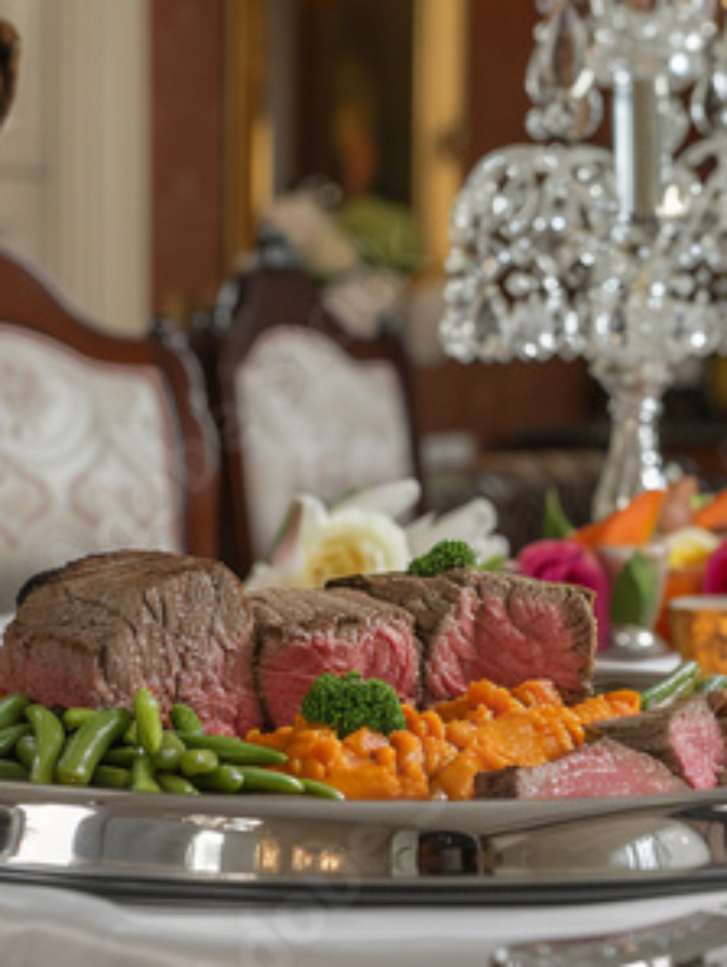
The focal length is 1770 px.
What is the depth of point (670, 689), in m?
0.932
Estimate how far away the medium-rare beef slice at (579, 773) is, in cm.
72.8
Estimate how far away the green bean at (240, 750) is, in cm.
76.5
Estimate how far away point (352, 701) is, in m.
0.770
